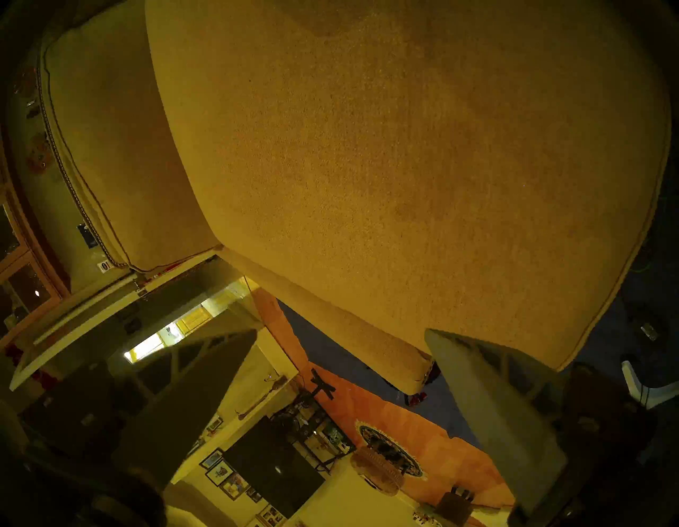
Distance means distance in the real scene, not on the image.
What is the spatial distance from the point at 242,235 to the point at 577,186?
1.472 ft

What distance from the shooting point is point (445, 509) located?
2143 mm

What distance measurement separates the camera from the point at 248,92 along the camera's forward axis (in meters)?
0.243

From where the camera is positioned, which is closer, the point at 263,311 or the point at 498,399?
the point at 498,399

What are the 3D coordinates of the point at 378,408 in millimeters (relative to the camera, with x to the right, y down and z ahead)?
(374, 1349, 2334)

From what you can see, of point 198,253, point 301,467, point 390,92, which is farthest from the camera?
point 301,467

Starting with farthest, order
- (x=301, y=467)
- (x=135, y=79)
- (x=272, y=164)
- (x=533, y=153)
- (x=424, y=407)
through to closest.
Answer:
(x=301, y=467)
(x=424, y=407)
(x=135, y=79)
(x=272, y=164)
(x=533, y=153)

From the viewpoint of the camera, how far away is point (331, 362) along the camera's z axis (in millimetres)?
2366

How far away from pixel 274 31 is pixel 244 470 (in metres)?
4.484

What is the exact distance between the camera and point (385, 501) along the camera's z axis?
128.00 inches

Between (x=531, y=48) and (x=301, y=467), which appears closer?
(x=531, y=48)

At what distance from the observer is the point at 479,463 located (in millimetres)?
1710

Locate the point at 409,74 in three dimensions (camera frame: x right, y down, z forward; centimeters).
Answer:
(4.4, -11.7, 14.6)

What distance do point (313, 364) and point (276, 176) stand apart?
291.8 centimetres

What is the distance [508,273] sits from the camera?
7.16 inches

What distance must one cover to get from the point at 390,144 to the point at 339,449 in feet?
15.202

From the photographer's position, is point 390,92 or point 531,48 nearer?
point 531,48

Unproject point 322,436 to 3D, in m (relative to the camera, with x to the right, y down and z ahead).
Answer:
(-0.265, 2.680, 3.796)

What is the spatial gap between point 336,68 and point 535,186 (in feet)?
0.514

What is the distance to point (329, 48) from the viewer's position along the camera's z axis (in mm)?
167

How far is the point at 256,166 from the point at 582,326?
1.211 ft

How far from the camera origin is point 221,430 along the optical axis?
9.307ft

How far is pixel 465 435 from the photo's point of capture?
160.3 centimetres
